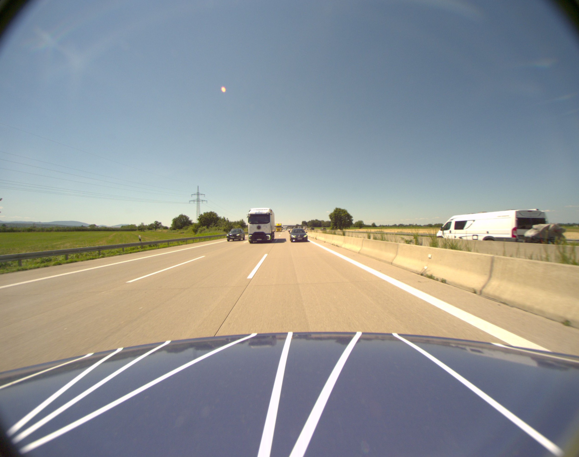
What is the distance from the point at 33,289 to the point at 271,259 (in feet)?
27.3

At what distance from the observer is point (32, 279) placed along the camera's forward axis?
782 centimetres

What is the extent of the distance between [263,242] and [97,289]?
1712 centimetres

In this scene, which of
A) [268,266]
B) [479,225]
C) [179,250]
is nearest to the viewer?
[268,266]

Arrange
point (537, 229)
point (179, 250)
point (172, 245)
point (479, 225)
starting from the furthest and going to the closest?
1. point (172, 245)
2. point (179, 250)
3. point (479, 225)
4. point (537, 229)

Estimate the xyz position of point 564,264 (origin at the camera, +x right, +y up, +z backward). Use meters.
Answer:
(6.28, -0.77, -4.66)

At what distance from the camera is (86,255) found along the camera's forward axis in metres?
15.3

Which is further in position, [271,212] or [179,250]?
[271,212]

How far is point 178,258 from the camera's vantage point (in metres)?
12.5

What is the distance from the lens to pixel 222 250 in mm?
16333

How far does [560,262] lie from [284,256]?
957cm

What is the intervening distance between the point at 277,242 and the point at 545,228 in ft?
64.8

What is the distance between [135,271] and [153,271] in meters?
0.83

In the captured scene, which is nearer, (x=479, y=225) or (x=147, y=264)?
(x=147, y=264)

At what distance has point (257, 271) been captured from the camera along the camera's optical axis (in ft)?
25.7

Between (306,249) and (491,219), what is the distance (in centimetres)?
1190

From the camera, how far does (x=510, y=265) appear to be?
18.7 ft

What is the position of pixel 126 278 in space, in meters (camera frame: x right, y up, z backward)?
(-6.08, -1.75, -7.53)

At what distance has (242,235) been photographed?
28678 mm

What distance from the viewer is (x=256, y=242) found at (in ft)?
71.8

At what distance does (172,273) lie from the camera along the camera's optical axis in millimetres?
8191

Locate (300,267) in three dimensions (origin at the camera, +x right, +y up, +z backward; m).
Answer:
(0.41, -1.53, -8.52)
